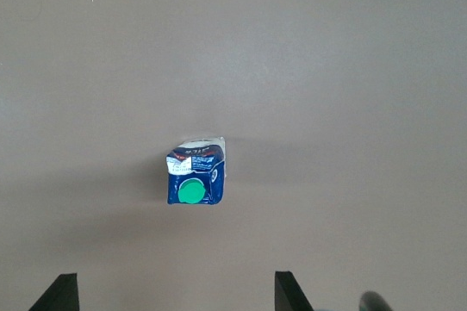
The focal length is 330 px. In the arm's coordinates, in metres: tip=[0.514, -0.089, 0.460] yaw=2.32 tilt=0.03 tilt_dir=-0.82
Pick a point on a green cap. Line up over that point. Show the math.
Green cap: pixel (191, 189)
Going straight down, the gripper lands at: (194, 179)
Gap right in the picture ≈ -0.003 m
Gap up in the picture ≈ -0.012 m
Picture right, in the arm's axes = (cos(yaw), sin(yaw)) = (cos(2.32), sin(2.32)) = (-0.681, 0.732)
Picture up, in the arm's axes = (-sin(yaw), cos(yaw)) = (-0.732, -0.681)
Move = gap right · picture right + gap up · picture up = -0.003 · (-0.681, 0.732) + (-0.012) · (-0.732, -0.681) = (0.011, 0.006) m
Goal = tip + move = (0.514, -0.089) + (0.011, 0.006) = (0.525, -0.083) m
Length of the move = √(0.011² + 0.006²) = 0.013 m
Lined up before moving (within 0.02 m)? 0.013 < 0.02, so yes
